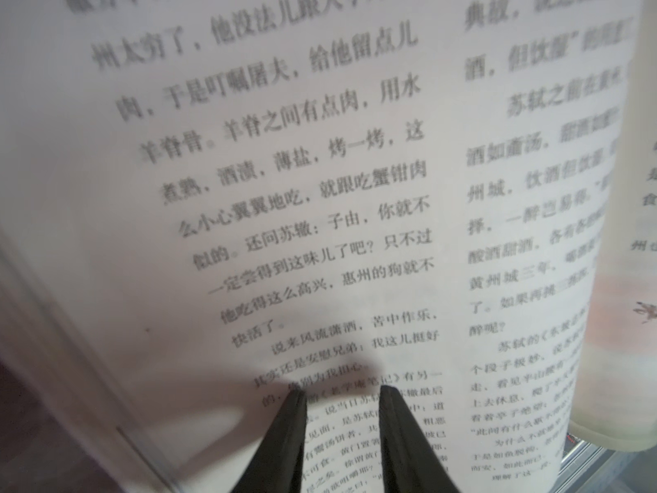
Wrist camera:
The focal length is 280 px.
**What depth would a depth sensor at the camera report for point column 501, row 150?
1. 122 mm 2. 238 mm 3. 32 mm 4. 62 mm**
4.

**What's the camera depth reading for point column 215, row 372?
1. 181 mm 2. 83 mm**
2.

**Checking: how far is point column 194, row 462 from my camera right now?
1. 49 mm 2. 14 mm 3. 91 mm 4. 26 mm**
3.

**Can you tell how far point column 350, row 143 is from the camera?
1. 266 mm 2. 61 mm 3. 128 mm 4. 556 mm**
2.

